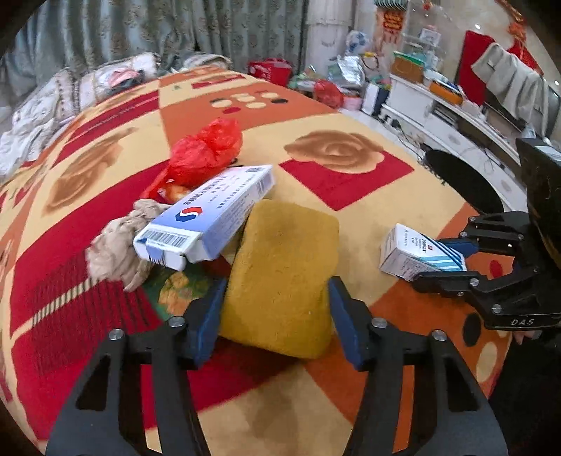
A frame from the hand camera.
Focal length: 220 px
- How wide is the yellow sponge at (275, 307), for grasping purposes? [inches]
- 2.1 inches
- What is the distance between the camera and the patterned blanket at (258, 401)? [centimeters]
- 9.6 centimeters or so.
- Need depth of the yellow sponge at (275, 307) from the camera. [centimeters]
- Roughly 10.4 centimeters.
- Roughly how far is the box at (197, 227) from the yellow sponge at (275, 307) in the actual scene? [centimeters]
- approx 6.0 centimeters
